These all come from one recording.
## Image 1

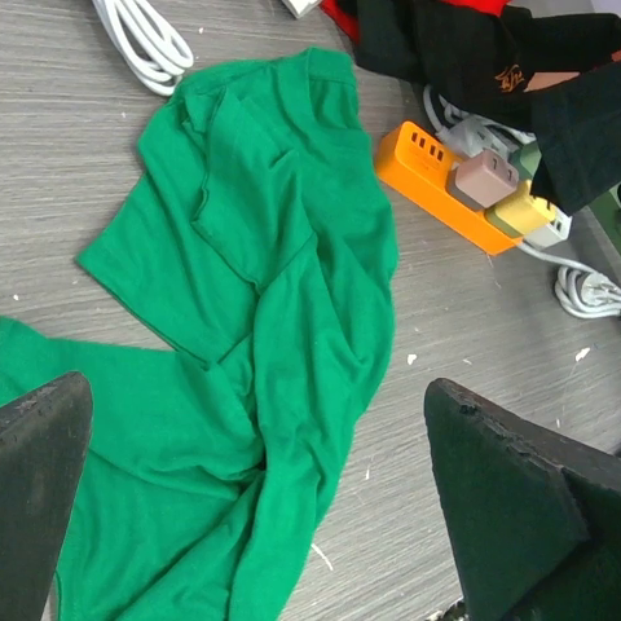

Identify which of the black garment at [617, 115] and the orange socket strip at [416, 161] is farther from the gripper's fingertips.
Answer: the orange socket strip
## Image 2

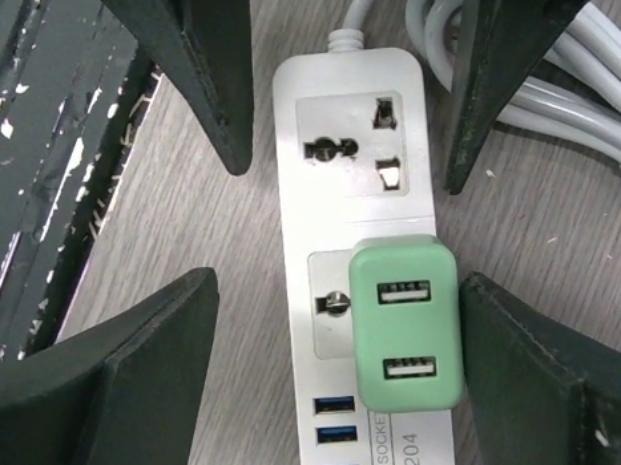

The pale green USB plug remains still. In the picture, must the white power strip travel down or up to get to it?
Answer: down
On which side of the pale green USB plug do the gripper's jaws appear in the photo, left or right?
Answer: left
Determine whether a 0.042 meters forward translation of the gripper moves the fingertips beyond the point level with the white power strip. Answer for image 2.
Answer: no
